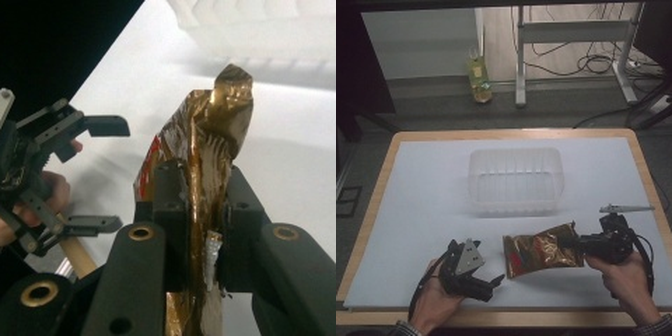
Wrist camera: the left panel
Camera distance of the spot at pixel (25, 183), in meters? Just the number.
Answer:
0.250
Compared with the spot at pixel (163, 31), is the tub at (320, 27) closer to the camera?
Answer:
yes
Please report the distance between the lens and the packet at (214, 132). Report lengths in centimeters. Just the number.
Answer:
9.2
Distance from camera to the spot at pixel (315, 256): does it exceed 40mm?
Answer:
yes
